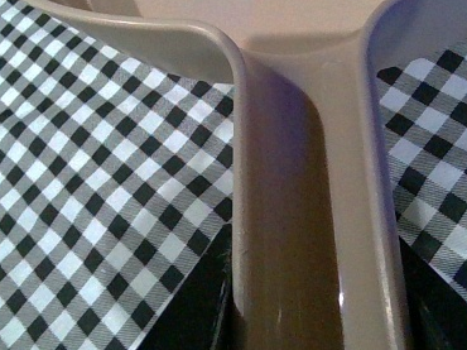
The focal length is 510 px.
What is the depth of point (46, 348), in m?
0.236
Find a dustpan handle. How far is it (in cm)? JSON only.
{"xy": [312, 215], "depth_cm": 9.5}
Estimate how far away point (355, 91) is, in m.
0.093
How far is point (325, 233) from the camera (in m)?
0.094
